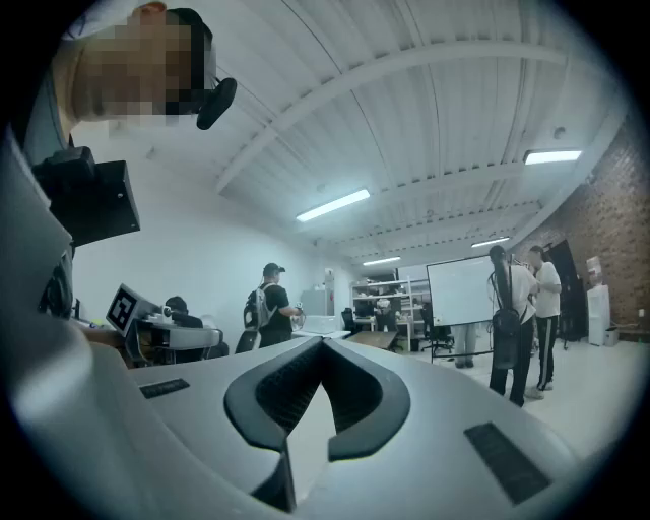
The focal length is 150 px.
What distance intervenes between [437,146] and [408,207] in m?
1.653

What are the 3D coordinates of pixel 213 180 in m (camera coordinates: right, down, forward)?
(-1.993, -1.383, 2.327)

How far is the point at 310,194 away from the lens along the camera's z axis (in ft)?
9.577

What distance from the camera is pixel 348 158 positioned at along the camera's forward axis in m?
2.103

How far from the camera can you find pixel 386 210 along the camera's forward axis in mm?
3382

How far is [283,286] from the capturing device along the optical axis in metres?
3.437

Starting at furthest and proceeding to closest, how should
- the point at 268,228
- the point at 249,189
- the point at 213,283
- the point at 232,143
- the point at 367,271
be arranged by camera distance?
the point at 367,271, the point at 268,228, the point at 249,189, the point at 213,283, the point at 232,143

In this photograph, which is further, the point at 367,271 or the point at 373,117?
the point at 367,271

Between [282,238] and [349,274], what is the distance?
148.67 inches

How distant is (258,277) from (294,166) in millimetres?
2165

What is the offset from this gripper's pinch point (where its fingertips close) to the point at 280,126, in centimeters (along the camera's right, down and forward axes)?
(-46.0, -152.9, 131.7)

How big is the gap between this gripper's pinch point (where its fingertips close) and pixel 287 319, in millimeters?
2170

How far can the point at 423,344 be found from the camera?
3907mm

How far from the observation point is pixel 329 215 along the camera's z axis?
3.380 meters

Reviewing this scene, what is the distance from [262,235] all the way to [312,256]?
1.801 m

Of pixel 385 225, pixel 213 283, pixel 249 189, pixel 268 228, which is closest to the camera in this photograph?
pixel 213 283

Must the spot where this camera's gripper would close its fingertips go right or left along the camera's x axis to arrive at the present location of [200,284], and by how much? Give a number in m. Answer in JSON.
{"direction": "left", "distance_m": 1.846}

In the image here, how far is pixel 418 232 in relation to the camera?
391.5cm

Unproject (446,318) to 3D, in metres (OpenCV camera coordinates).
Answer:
(1.991, 1.014, 1.944)

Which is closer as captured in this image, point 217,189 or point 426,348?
point 217,189

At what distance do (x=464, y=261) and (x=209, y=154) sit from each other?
450.7 cm

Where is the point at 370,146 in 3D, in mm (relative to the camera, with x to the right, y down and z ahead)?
(694, -1547, 1870)

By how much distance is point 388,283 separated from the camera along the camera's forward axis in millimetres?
5729

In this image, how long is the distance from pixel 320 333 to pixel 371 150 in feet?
10.133

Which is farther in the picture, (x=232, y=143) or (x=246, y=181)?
(x=246, y=181)

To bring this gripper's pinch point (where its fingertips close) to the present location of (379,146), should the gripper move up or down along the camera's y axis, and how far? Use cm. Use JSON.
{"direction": "up", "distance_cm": 160.7}

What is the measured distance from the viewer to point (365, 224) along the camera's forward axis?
4.050 metres
